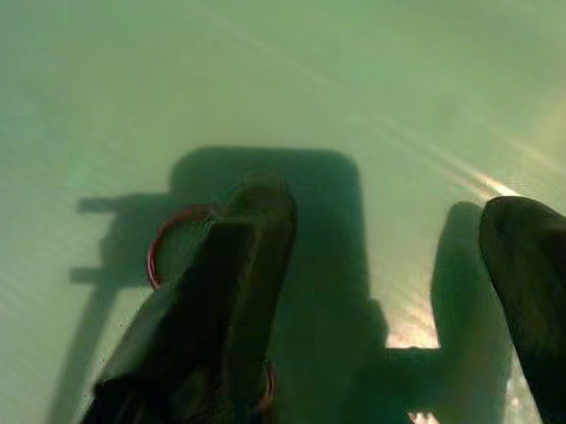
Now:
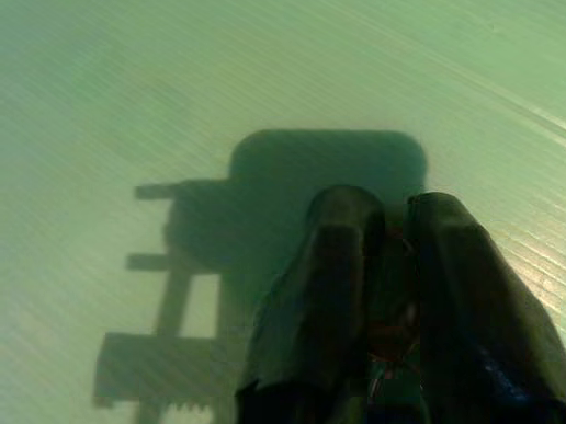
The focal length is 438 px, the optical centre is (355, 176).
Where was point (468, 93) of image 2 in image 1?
[351, 118]
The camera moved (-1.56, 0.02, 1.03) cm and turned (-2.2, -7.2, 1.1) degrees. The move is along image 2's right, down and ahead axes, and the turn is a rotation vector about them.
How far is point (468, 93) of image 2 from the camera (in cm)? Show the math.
Same point in image 1: (351, 118)
Lens distortion: small
Corrected for the turn = (351, 118) rotated by (2.2, 7.2, -1.1) degrees = (405, 100)
Shift in x = 405 - 468 = -63 px
Pixels from centre = 405 - 355 = 50 px
Depth = (focal length · move right - pixels from centre · move ahead) / shift = (438 · (-1.56) - 50 · 1.03) / (-63) = (-683.28 - 51.5) / (-63) = -734.78 / (-63) = 11.7 cm
